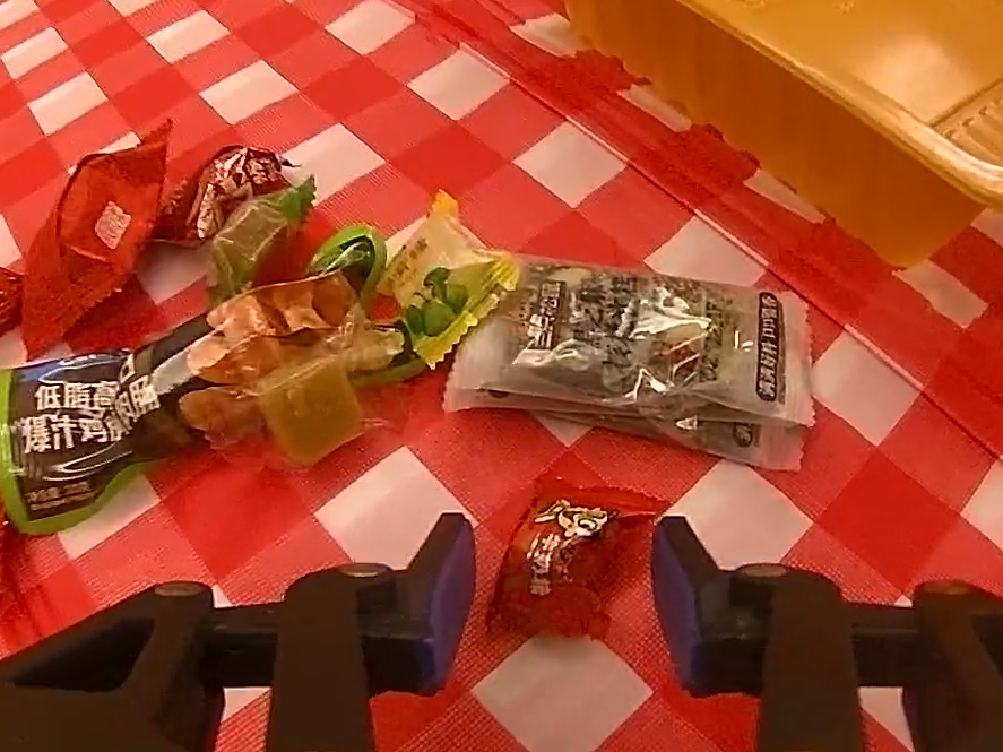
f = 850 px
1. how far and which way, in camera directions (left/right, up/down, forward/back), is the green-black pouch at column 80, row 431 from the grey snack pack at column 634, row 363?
Left 132mm, then down 17mm, then back 15mm
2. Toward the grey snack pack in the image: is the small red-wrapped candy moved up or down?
Up
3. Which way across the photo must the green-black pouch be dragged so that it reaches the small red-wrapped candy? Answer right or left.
Right
